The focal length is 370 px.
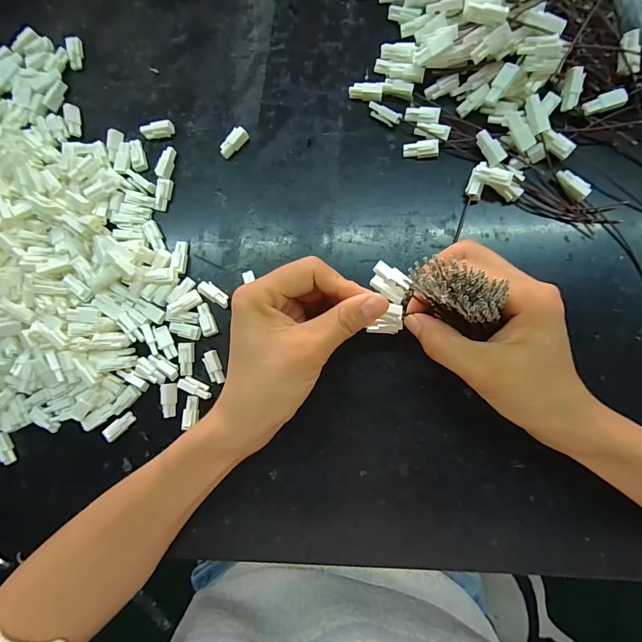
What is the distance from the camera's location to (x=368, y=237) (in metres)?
0.282

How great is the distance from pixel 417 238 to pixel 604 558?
0.246m

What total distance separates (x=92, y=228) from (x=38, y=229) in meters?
0.055

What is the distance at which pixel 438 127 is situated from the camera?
273mm

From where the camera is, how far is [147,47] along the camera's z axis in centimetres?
32.2

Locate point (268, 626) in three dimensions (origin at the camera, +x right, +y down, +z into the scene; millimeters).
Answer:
(-40, 231, 283)

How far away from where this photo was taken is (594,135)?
10.34 inches

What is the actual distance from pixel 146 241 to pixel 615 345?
351 millimetres

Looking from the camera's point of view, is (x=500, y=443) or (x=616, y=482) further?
(x=500, y=443)

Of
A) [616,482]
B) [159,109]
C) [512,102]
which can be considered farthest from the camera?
[159,109]

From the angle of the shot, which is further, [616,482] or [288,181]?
[288,181]

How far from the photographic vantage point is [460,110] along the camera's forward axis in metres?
0.274

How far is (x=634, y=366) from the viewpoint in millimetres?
250

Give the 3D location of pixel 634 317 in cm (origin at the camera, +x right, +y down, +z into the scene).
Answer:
(21.2, -0.2, 25.4)

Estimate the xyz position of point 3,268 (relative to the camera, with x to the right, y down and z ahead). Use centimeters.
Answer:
(-24.6, -4.1, 29.0)

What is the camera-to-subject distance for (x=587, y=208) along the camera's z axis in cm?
26.3

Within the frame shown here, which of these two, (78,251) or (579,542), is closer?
(579,542)

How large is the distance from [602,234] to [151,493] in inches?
13.56

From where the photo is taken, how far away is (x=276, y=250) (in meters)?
0.289

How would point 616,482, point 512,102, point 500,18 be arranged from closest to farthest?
point 616,482 < point 500,18 < point 512,102

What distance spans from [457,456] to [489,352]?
0.326 feet

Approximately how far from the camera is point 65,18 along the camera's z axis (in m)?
0.334

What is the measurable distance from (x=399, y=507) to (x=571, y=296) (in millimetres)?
192
